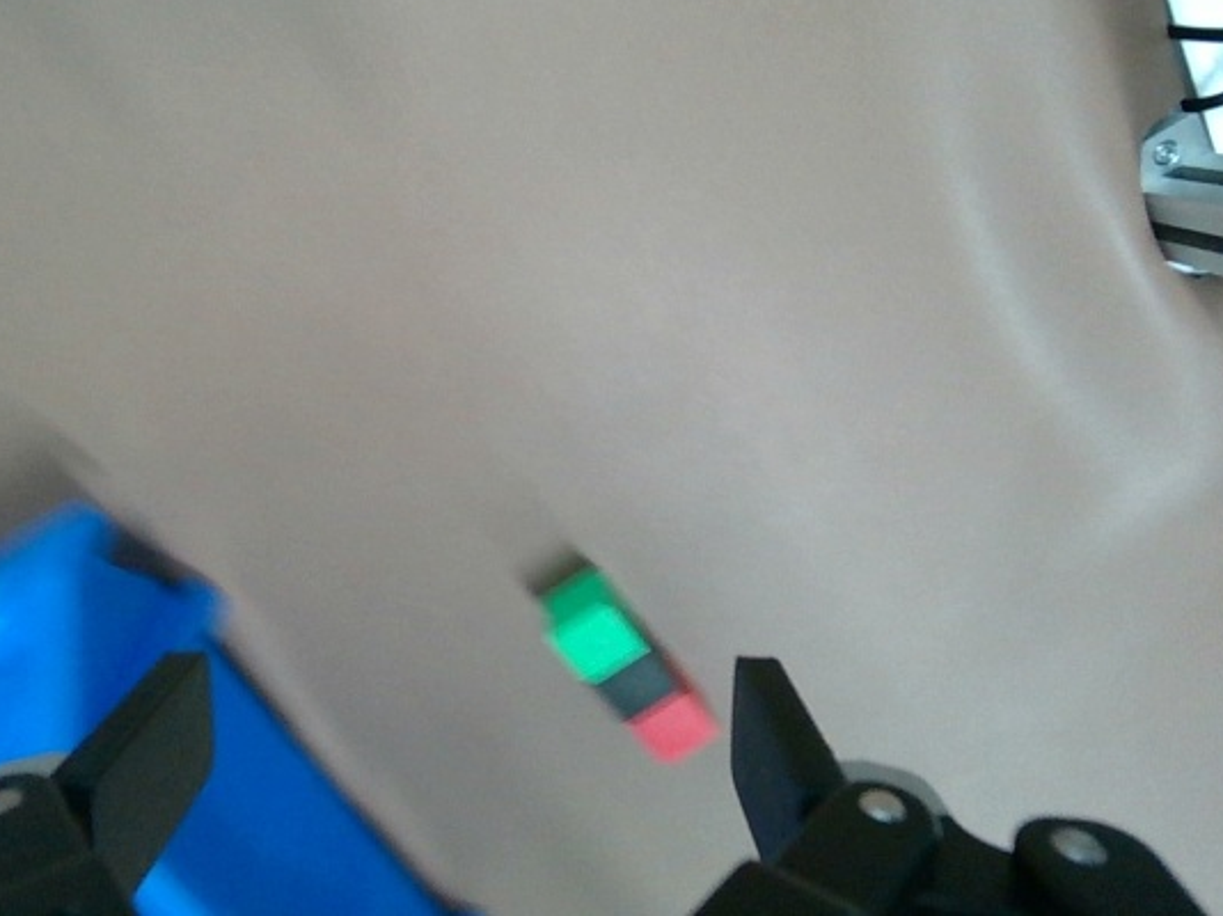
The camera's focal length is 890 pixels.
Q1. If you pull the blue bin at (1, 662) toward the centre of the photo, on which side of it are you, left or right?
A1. right

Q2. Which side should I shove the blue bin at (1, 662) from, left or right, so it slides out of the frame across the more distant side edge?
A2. left

